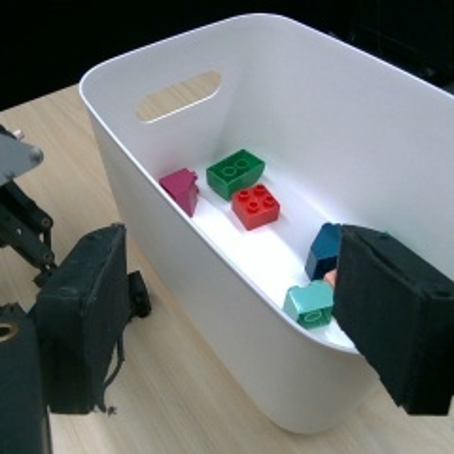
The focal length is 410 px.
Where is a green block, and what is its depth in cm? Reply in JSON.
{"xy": [233, 174], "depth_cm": 38.4}
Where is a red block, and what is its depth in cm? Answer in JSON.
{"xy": [256, 207], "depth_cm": 36.0}
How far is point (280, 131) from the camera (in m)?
0.380
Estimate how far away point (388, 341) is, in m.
0.080
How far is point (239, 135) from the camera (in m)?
0.404
